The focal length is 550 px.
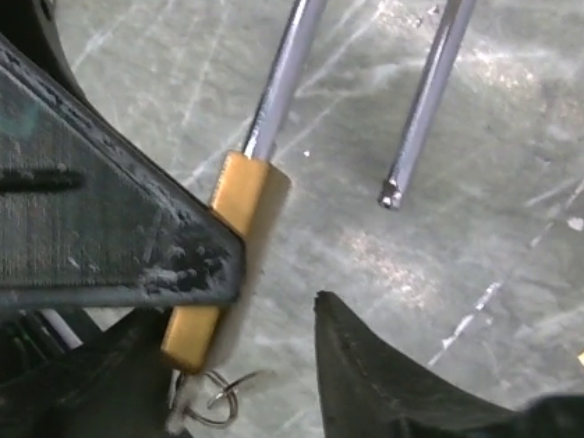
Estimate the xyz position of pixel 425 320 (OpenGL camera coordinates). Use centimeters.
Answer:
(7.0, -5.3, -29.0)

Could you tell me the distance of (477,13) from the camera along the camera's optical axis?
27.2 cm

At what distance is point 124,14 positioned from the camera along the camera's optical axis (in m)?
0.383

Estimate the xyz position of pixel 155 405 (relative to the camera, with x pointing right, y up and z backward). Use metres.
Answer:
(-0.029, -0.039, -0.113)

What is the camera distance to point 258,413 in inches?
13.48

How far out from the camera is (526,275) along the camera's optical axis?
26.6 centimetres

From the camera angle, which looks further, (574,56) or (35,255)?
(574,56)

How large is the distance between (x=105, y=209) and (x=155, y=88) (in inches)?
11.42

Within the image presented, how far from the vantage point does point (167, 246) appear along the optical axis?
4.03 inches

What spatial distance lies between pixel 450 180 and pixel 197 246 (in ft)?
0.673

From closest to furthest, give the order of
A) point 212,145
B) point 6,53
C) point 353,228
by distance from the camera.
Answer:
point 6,53 < point 353,228 < point 212,145

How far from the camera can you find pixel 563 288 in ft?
0.849

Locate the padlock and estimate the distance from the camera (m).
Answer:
(240, 190), 0.110 m

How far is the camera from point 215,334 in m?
0.112

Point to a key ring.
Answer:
(225,394)

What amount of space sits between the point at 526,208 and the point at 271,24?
17.7 cm

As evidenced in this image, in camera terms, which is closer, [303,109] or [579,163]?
[579,163]

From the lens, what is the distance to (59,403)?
71mm

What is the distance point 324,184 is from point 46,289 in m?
0.228
